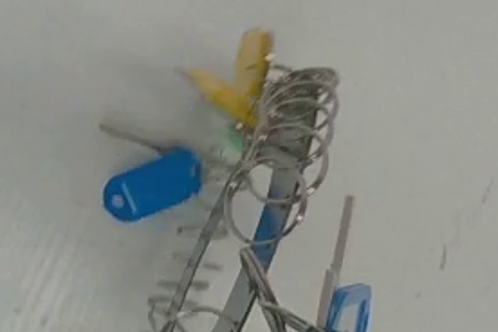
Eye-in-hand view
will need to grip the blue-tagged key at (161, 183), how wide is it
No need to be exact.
21 millimetres

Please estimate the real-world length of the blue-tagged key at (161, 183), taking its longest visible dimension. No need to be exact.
46 millimetres

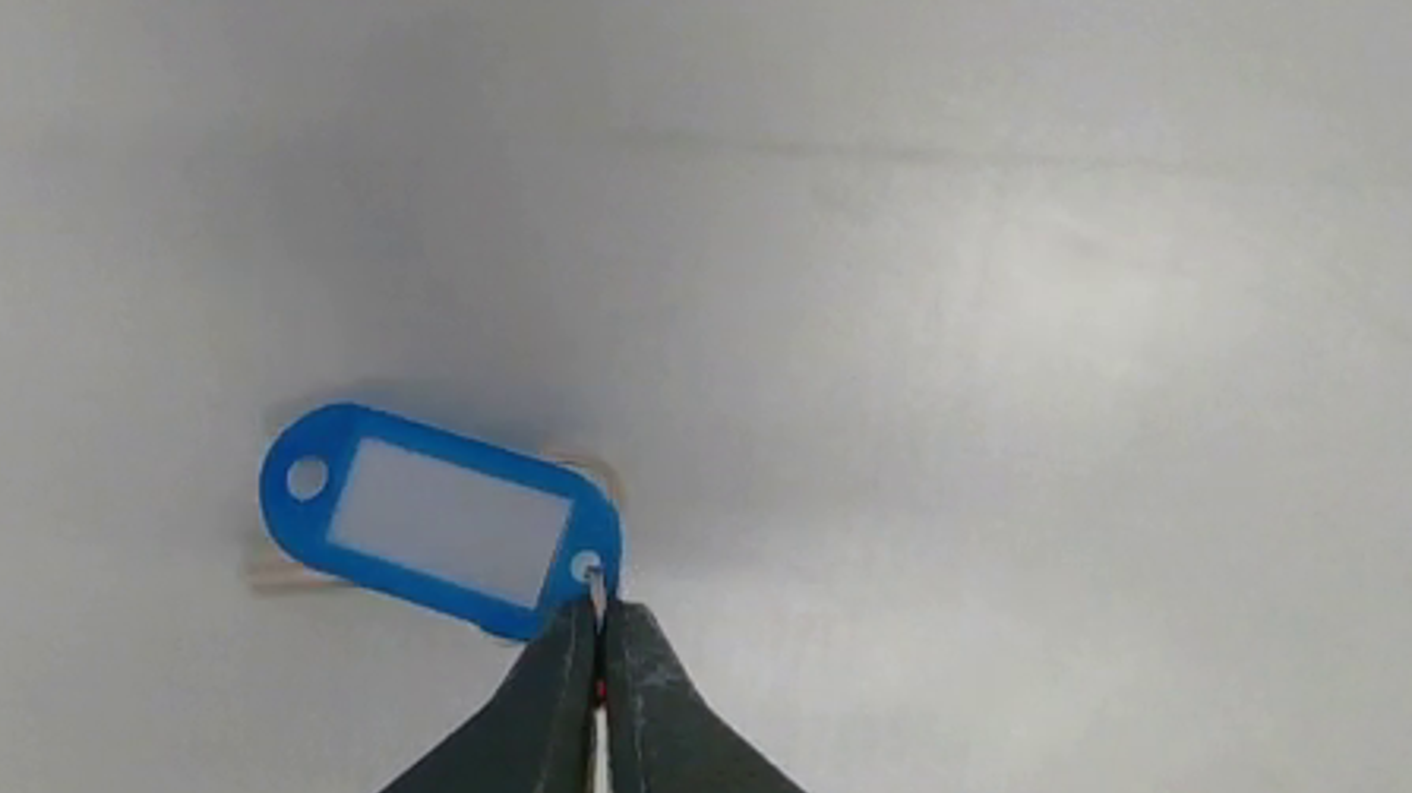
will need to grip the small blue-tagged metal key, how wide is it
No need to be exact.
23 millimetres

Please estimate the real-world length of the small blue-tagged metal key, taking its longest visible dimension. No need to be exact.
49 millimetres

